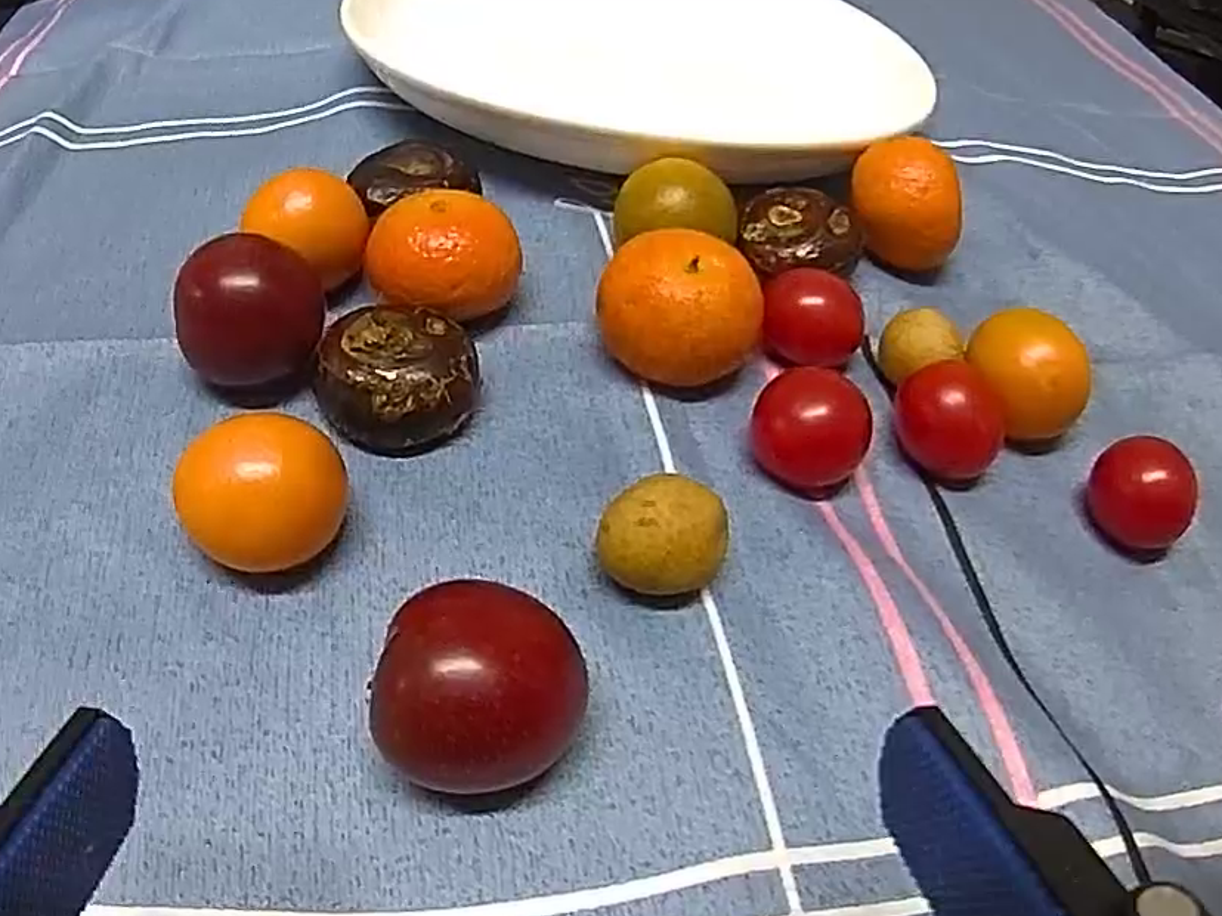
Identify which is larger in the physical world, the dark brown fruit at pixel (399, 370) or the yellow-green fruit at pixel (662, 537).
the dark brown fruit

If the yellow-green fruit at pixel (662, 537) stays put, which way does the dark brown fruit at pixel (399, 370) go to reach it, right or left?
right

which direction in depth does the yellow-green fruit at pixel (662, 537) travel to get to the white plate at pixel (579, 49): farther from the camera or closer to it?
farther

